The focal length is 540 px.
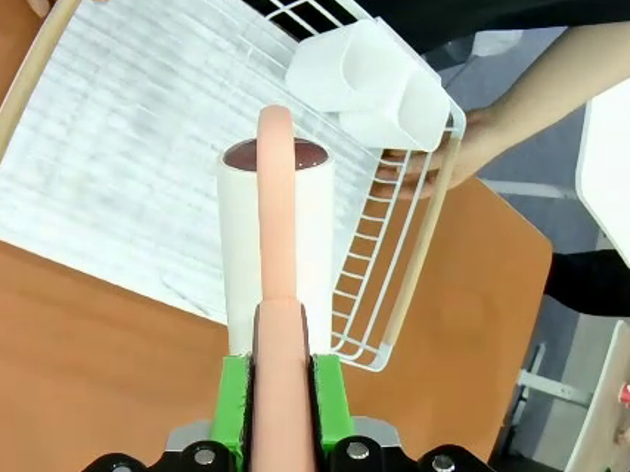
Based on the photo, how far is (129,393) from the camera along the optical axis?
0.503m

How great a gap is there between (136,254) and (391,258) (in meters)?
0.362

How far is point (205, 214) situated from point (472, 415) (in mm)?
675

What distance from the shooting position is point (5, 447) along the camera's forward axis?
0.421 metres

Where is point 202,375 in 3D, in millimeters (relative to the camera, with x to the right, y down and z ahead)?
(-121, 152, 559)

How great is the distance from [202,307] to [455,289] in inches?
17.80

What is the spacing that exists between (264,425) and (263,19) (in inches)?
20.59

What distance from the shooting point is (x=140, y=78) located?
0.481 meters

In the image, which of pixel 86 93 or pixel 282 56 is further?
pixel 282 56

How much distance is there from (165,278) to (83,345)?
0.108 m

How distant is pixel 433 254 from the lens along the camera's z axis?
2.602ft

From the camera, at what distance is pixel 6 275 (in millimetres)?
415

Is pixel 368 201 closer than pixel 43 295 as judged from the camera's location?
No

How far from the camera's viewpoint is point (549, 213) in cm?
275.8

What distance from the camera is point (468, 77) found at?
2108mm

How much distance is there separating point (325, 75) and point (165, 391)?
35.9 cm

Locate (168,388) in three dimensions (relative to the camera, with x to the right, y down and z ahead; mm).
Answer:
(-152, 161, 533)

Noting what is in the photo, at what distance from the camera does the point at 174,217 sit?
52.1cm

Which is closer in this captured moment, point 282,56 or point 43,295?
point 43,295

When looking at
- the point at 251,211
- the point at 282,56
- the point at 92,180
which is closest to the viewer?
the point at 251,211

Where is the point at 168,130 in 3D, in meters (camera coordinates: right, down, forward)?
(-0.143, -0.105, 0.507)

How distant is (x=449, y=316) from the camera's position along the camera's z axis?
84.3 cm

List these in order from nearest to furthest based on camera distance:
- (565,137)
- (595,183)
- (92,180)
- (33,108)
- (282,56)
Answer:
(33,108)
(92,180)
(282,56)
(595,183)
(565,137)
